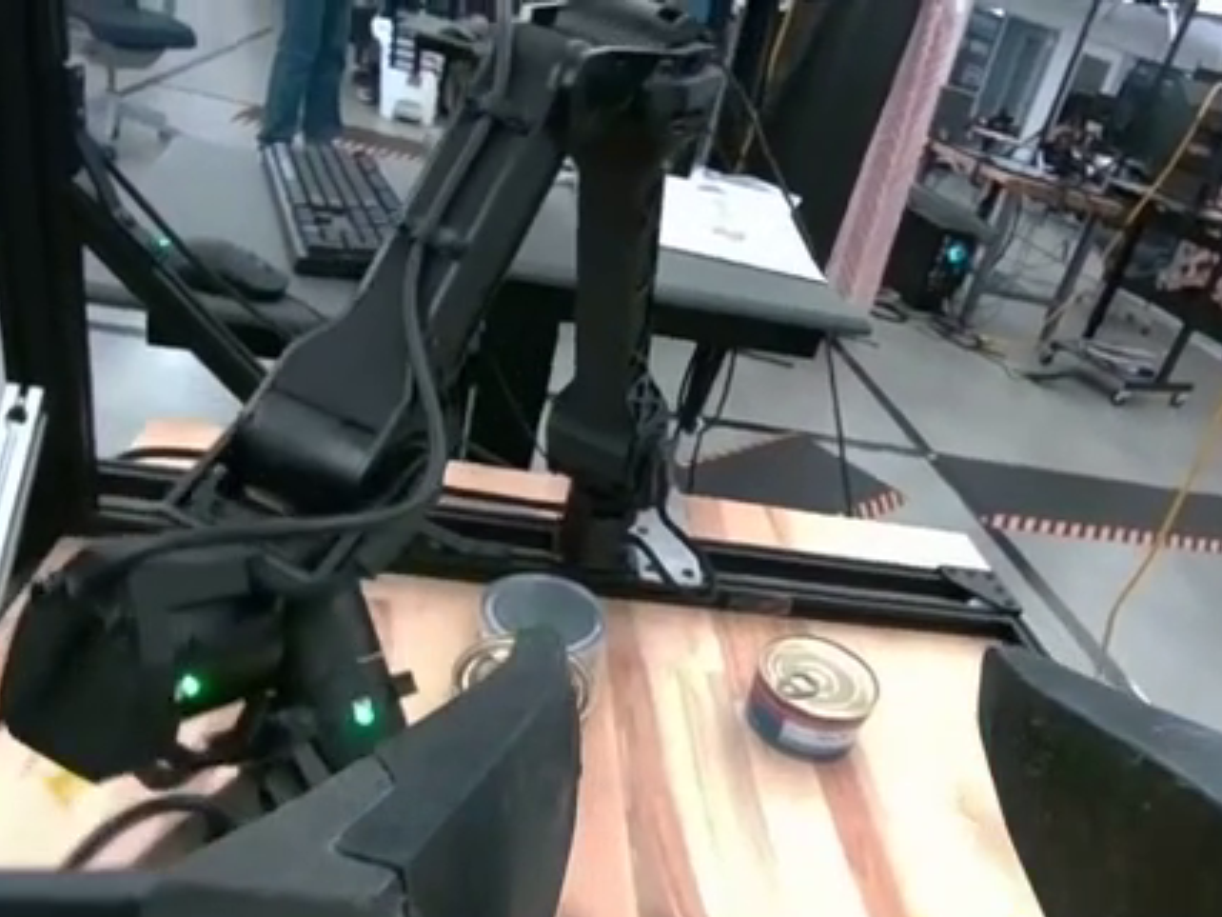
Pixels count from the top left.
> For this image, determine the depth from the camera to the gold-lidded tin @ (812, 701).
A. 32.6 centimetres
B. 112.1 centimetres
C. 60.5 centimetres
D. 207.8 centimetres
C
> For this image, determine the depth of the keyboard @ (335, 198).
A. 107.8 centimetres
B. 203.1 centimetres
A
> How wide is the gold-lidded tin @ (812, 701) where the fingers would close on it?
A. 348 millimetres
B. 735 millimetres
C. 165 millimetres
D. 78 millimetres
D
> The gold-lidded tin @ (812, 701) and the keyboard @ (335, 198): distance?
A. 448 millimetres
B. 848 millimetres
B
